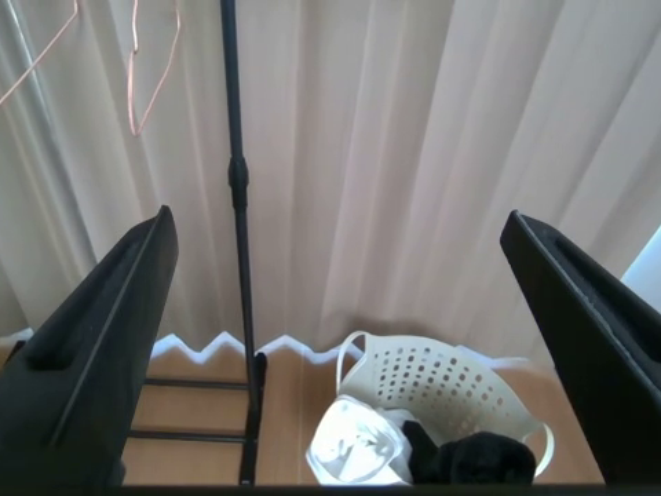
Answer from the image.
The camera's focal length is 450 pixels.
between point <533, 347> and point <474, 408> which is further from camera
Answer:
point <533, 347>
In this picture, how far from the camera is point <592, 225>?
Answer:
44.9 in
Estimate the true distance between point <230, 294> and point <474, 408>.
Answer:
29.5 in
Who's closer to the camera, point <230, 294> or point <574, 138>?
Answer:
point <574, 138>
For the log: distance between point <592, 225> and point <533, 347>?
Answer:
20.6 in
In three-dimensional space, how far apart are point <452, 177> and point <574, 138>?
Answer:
10.2 in
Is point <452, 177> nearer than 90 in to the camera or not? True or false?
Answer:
true
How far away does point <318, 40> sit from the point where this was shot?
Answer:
32.7 in
